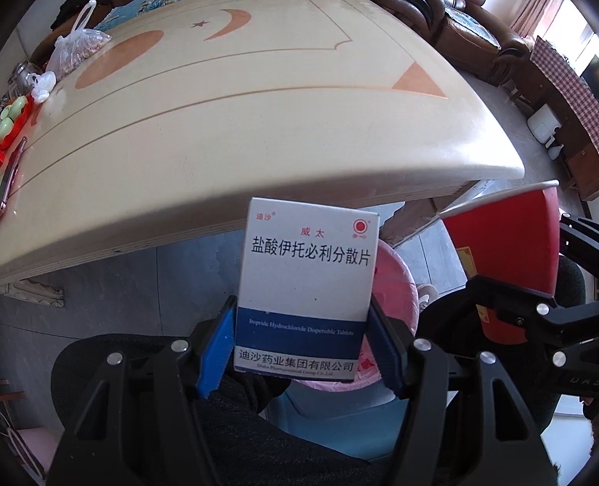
<question>Taking 0.32 m as the threshold, is the big cream table at (264, 119) beyond it from the camera?</question>
<answer>no</answer>
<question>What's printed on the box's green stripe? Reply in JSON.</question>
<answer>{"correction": "The box's stripe is navy blue, not green.", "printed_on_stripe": "English text, including the word Hydrochloride"}</answer>
<question>Of the spot at (396, 278) and the white-and-navy cardboard medicine box at (306, 286), which one is farther from the camera?</question>
<answer>the spot at (396, 278)</answer>
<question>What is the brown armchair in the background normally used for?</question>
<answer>It is used for sitting and relaxing.</answer>
<question>The spot at pixel (411, 213) is how far from the camera in metres?</question>
<answer>0.474 m</answer>
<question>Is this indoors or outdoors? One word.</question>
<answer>Indoors</answer>
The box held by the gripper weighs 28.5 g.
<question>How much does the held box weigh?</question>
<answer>28.5 g</answer>
